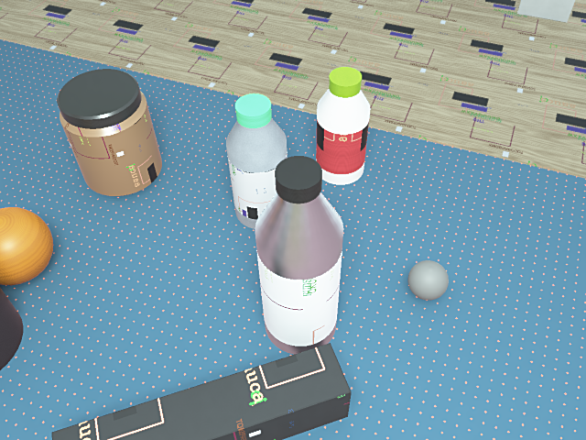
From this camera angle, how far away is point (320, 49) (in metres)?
2.340

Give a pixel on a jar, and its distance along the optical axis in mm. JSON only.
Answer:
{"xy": [110, 131], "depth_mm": 536}

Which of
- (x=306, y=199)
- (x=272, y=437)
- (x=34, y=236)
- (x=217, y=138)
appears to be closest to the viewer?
(x=306, y=199)

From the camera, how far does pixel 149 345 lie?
49.2cm

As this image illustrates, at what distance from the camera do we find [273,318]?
0.455 meters

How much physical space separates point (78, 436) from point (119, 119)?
277 mm

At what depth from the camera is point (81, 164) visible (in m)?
0.574

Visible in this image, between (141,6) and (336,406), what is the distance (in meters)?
2.507

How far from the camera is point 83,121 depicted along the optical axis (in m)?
0.525

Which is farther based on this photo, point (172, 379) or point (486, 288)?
point (486, 288)

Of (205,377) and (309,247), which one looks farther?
(205,377)

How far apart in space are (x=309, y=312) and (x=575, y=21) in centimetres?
249.2

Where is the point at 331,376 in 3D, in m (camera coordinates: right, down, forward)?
(0.028, 0.113, 0.421)

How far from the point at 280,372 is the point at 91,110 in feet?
0.962

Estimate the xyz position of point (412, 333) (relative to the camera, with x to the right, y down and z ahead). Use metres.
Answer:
(0.102, 0.097, 0.495)

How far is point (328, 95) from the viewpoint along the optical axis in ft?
1.797

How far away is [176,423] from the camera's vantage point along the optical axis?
0.400 m

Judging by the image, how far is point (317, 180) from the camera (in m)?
0.359
